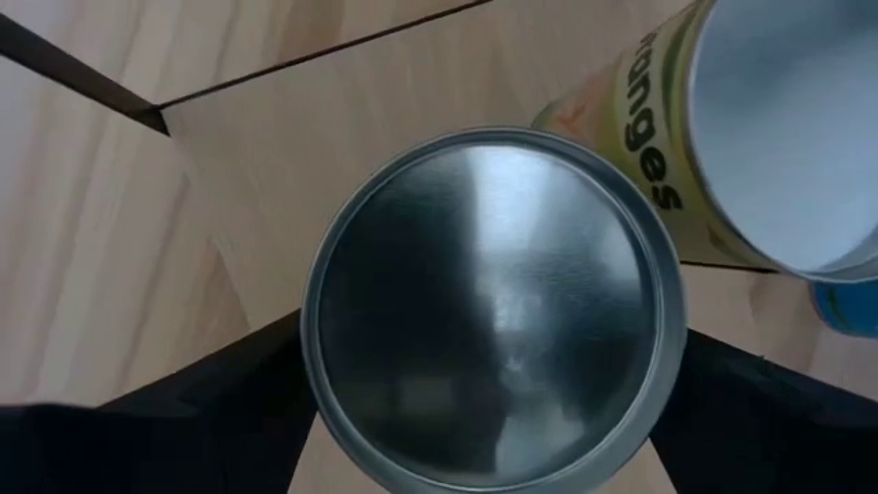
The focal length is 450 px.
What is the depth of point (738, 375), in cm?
7.0
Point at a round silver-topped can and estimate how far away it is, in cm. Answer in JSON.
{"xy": [495, 310], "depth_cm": 7.7}
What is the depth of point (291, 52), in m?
0.194
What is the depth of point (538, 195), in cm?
7.8
